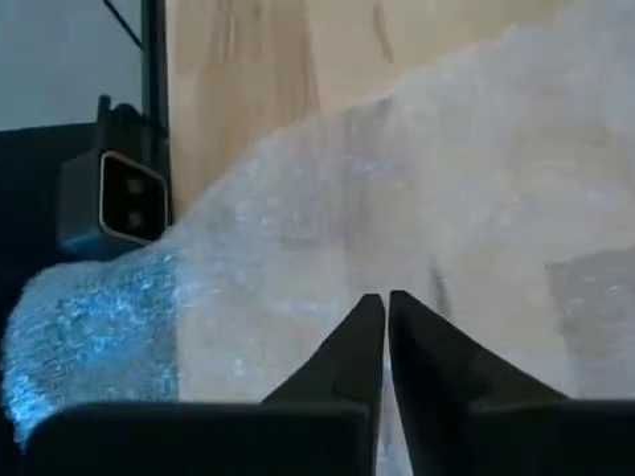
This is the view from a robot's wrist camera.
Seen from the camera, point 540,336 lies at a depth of 17.4 centimeters.
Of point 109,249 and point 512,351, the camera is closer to point 512,351.
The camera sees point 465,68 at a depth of 21.5 centimeters.
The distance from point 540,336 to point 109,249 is 19.7 centimeters.
